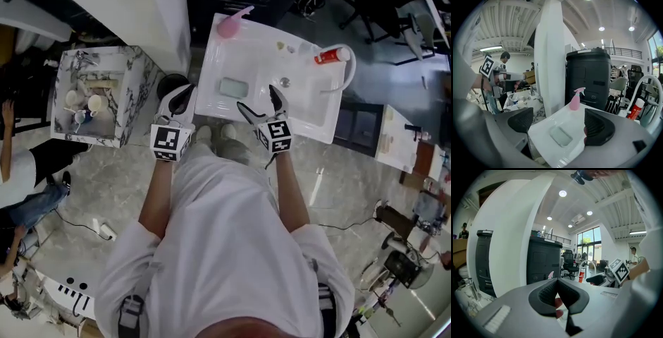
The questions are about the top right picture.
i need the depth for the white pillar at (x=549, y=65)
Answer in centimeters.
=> 42.3 cm
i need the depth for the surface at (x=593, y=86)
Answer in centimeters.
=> 44.4 cm
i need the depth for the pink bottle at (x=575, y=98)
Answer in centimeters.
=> 39.0 cm
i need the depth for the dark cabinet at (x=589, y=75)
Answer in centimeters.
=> 45.3 cm
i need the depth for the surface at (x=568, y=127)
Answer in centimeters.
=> 25.7 cm
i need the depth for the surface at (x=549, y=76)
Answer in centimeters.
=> 43.6 cm
